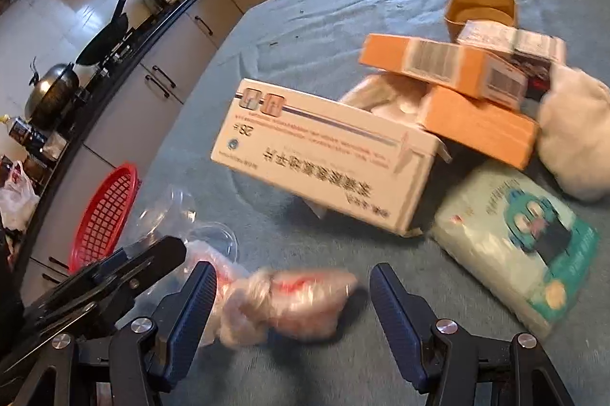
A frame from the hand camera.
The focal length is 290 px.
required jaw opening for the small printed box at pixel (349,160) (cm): 5.1
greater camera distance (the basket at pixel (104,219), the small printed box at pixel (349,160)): basket
